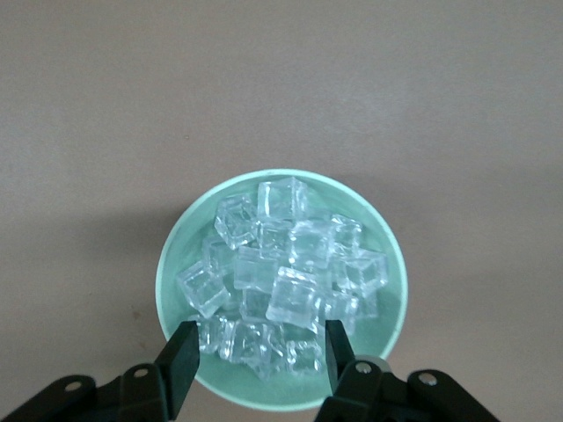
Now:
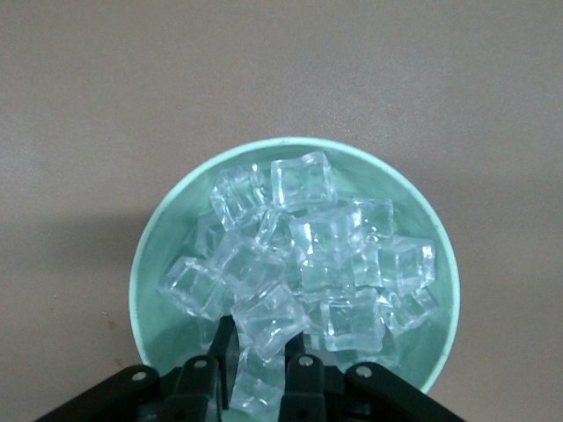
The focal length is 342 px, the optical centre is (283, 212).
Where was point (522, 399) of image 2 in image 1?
[472, 367]
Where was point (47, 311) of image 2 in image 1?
[84, 304]
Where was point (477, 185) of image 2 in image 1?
[432, 195]
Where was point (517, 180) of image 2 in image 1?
[465, 190]
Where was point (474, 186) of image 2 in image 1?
[430, 196]
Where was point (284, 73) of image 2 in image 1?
[272, 107]
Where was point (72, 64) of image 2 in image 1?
[99, 104]
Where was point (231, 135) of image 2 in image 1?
[230, 159]
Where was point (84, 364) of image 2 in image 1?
[115, 346]
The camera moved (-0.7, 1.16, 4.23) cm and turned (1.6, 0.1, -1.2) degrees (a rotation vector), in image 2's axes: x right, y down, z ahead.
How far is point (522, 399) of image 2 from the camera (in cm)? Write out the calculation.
Match in image 1: (472, 367)
Lens distortion: small
With the camera's turn undone = (472, 367) rotated by (-1.6, -0.1, 1.2) degrees = (470, 382)
Shift in x = 470 - 522 = -52 px
Pixels from centre = 470 - 283 = 187 px
Depth = (focal length * move right - pixels from centre * move ahead) / shift = (342 * (-0.7) - 187 * 4.23) / (-52) = (-239.4 - 791.01) / (-52) = -1030.41 / (-52) = 19.8 cm
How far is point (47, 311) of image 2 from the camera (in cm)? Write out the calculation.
Match in image 1: (84, 304)
Lens distortion: small
With the camera's turn undone = (84, 304) rotated by (-1.6, -0.1, 1.2) degrees = (80, 310)
Shift in x = 80 - 47 = 33 px
Pixels from centre = 80 - 283 = -203 px
Depth = (focal length * move right - pixels from centre * move ahead) / shift = (342 * (-0.7) - (-203) * 4.23) / 33 = (-239.4 - (-858.69)) / 33 = 619.29 / 33 = 18.8 cm
